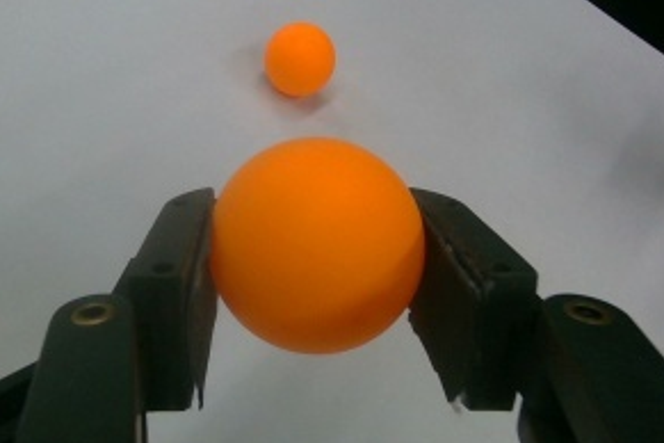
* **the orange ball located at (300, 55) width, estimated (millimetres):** 37
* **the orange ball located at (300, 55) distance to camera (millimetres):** 263
